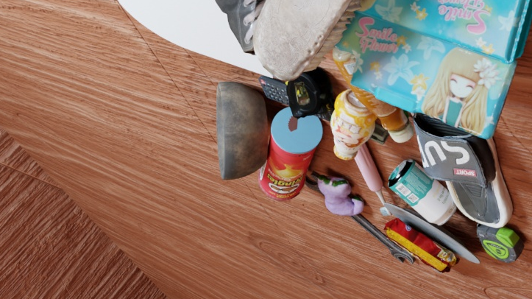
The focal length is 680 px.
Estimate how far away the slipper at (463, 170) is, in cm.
89.8
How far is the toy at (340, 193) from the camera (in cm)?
121.1
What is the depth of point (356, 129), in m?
0.916
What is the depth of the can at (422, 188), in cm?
100.5
